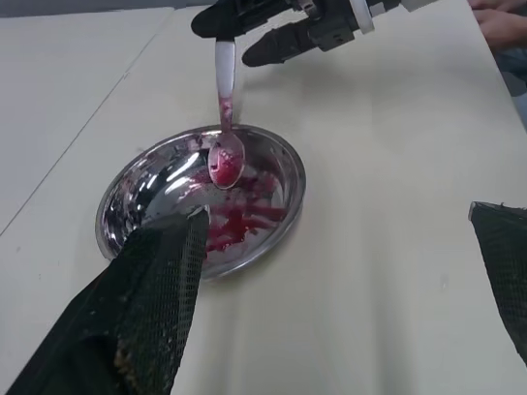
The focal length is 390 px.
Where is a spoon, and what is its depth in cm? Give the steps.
Position in the image: (227, 154)
Edge pixels: (226, 41), (226, 189)
Span in pixels = 189 - 41 = 148 px
True span ≈ 11.3 cm
Distance from the camera = focal length · true span / span in pixels = 390 · 11.3 / 148 = 29.8 cm
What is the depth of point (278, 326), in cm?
20.8
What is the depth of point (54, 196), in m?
0.30
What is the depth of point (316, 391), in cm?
18.4
